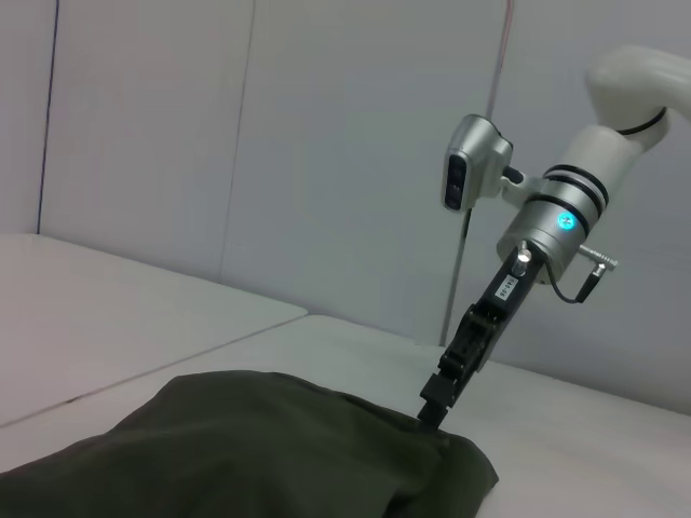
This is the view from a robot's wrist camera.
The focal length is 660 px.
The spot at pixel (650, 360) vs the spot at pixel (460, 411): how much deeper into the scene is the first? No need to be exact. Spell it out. Thirteen centimetres.
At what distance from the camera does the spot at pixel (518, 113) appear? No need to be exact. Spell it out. Eighty-five centimetres.
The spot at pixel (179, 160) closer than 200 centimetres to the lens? Yes.
